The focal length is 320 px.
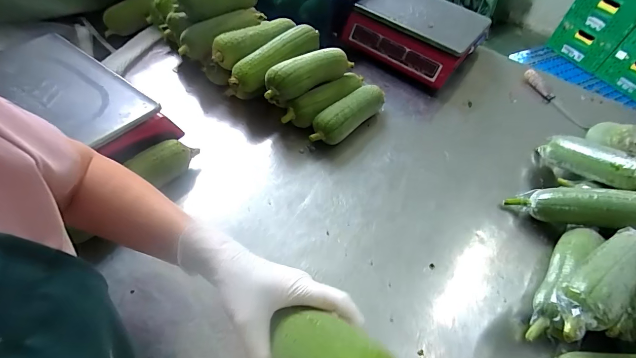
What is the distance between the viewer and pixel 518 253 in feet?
1.738

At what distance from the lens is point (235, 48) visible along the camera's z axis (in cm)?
63.4

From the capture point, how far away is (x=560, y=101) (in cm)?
77.8

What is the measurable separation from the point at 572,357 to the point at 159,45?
0.991 meters

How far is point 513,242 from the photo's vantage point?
1.779ft

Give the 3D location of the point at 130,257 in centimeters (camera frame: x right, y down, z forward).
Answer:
(-27.2, 11.4, 46.8)

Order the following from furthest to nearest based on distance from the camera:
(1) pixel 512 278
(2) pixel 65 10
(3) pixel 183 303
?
(2) pixel 65 10, (1) pixel 512 278, (3) pixel 183 303

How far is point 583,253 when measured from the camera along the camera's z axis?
47.8cm

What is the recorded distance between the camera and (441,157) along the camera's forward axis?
0.633m

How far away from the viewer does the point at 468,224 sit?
1.775 ft

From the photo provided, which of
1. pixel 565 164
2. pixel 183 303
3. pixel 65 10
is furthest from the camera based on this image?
pixel 65 10

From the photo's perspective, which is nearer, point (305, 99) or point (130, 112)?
point (130, 112)

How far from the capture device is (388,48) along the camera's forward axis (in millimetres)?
791

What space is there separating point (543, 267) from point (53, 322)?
61.9 centimetres

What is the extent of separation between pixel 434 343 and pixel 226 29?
2.274ft

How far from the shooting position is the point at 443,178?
598 mm

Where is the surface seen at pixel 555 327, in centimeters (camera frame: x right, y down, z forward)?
(31.8, 19.9, 43.2)

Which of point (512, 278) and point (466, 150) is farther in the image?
point (466, 150)

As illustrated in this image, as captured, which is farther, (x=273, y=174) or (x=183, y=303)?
(x=273, y=174)

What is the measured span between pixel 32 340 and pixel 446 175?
0.591 meters

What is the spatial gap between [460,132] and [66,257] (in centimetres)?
68.0

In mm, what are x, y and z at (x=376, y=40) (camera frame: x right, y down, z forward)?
(146, -342, 802)

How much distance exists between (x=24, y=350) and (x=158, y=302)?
291 mm
